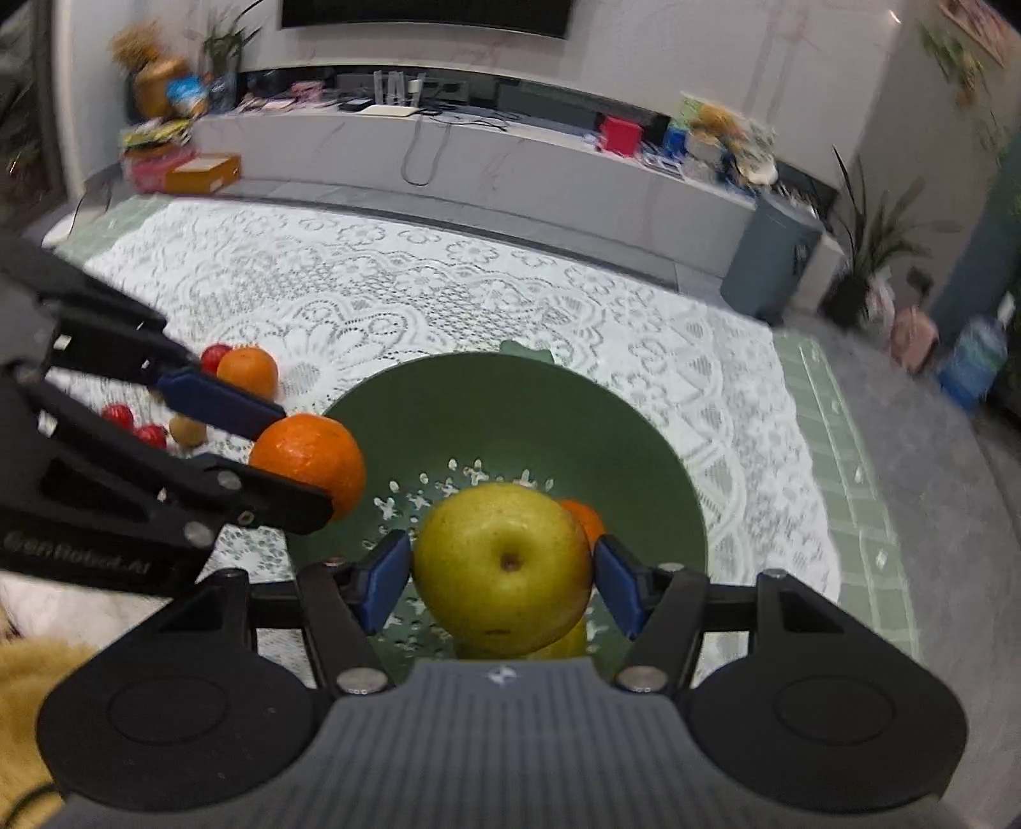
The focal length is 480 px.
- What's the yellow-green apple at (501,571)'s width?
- Around 51 mm
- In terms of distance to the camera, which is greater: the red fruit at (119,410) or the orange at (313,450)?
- The red fruit
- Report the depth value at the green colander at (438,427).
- Around 292 mm
